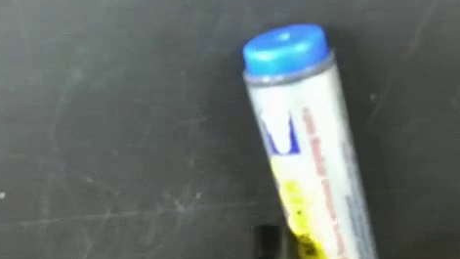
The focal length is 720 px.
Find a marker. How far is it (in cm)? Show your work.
Position in the image: (326, 210)
Edge pixels: (286, 223), (365, 204)
Apparent size = sqrt((365 - 286)^2 + (223 - 204)^2) = 81 px
Real size ≈ 1.8 cm
Depth = focal length * real size / apparent size = 720 * 1.8 / 81 = 16.0 cm
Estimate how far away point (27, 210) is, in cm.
16.7
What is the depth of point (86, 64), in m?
0.153
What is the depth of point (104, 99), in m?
0.157
